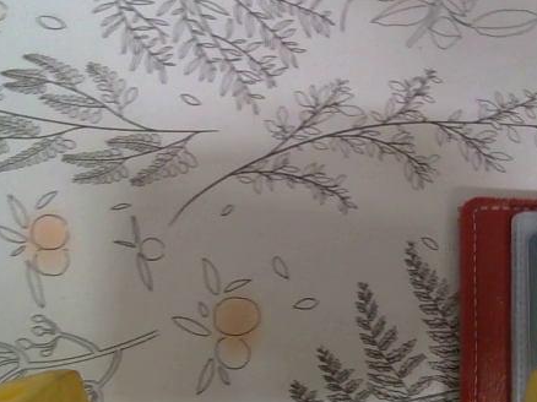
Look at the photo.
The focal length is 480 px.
Q: what in-plane offset gets the end effector aligned with the red card holder at pixel column 486, row 218 in the wrist cam view
Answer in cm.
A: right 4.7 cm; up 1.1 cm
Q: How far does the hand need to go straight ahead to be even with the red card holder at pixel column 486, row 218? Answer in cm.
A: 5.3 cm
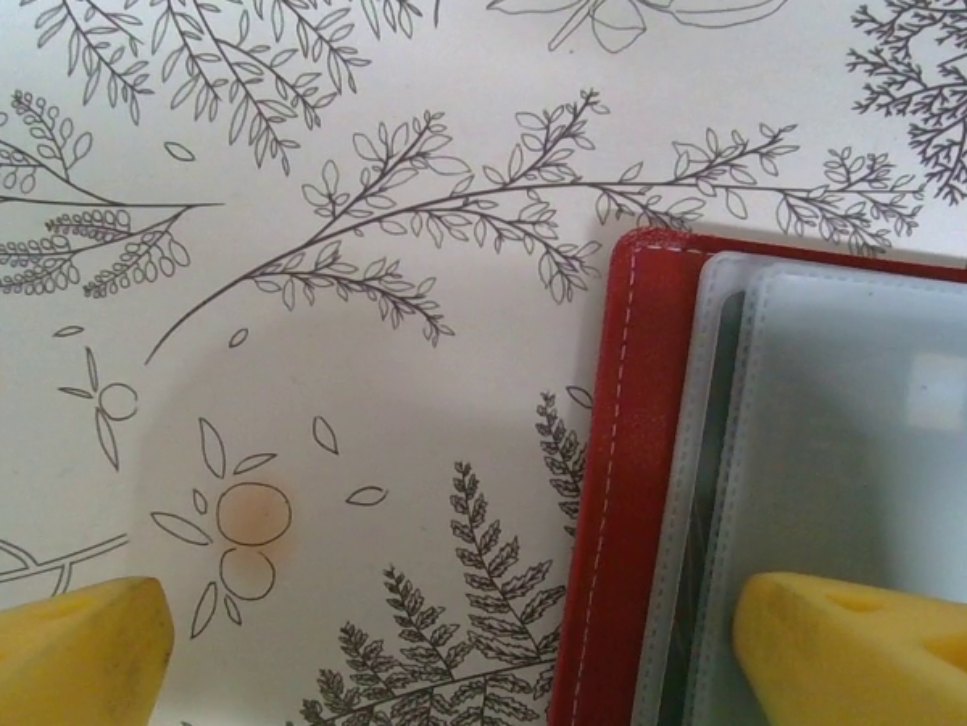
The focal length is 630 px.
Q: what in-plane offset gets the end effector aligned with the wallet at pixel column 787, row 410 in the wrist cam view
Answer in cm.
A: right 4.5 cm; up 2.7 cm
Q: How far does the hand need to go straight ahead to be even with the red card holder at pixel column 658, row 265? Answer in cm.
A: 2.5 cm
